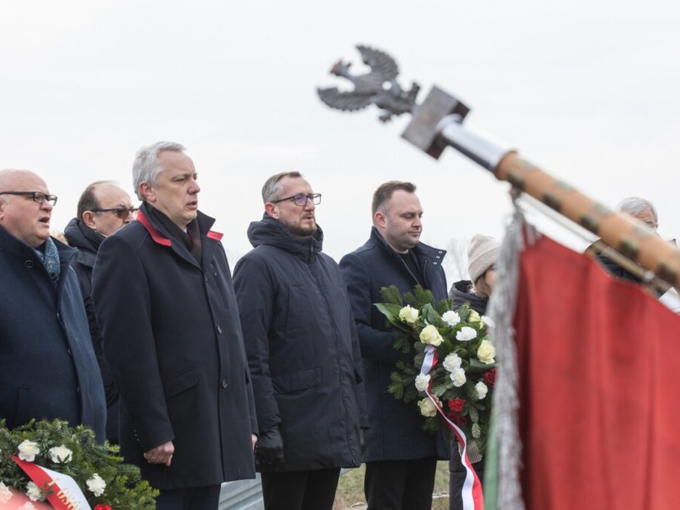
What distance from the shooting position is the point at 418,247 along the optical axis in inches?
554

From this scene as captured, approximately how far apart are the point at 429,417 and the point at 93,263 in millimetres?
2477

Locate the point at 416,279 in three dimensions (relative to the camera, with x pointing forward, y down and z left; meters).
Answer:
(13.86, 0.17, -0.54)

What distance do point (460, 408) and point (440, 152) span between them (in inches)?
337

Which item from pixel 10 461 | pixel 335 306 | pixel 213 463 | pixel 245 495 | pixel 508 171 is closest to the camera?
pixel 508 171

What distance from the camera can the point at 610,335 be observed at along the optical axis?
13.0 feet

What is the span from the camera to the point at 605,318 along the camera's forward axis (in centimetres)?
398

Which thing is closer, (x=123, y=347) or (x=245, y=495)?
(x=123, y=347)

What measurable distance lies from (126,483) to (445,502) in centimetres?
927

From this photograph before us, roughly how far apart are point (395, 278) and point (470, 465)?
1686 millimetres

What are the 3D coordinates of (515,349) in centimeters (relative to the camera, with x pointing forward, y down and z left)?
(401, 19, -36)

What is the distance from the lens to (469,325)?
12950 mm

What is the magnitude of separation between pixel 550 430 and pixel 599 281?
315mm

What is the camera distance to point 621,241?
3.75m

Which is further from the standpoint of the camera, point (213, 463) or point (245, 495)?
point (245, 495)

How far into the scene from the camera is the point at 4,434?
329 inches

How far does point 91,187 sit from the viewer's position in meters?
12.7

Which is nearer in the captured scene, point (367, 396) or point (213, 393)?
point (213, 393)

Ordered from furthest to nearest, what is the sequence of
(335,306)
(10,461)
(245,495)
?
1. (245,495)
2. (335,306)
3. (10,461)

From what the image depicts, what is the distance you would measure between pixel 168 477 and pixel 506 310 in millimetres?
5926

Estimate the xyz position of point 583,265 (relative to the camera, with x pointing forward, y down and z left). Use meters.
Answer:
(4.00, 0.02, -0.49)

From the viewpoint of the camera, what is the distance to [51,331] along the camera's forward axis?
9.42 m

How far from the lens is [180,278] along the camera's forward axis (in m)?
10.1
